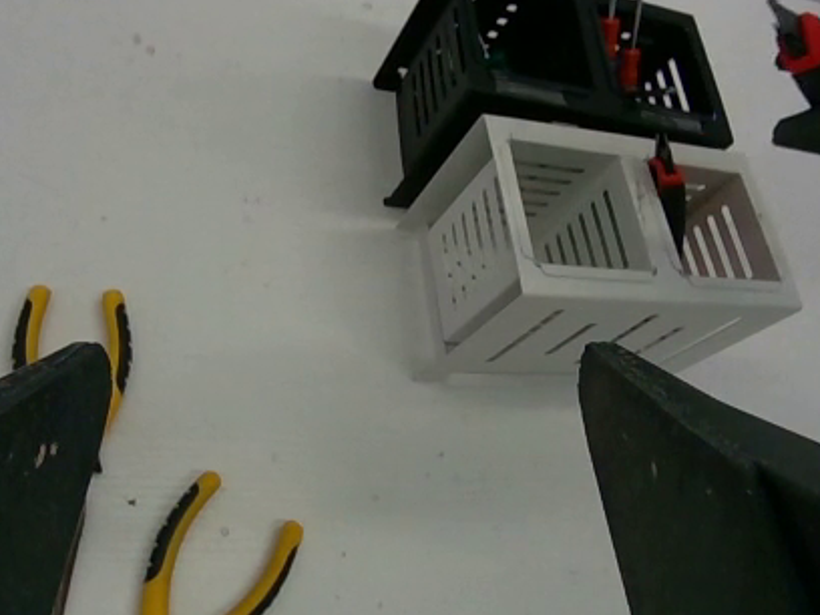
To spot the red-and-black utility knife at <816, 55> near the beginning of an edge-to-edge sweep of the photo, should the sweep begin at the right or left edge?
right
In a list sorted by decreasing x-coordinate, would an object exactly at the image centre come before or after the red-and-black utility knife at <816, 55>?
after
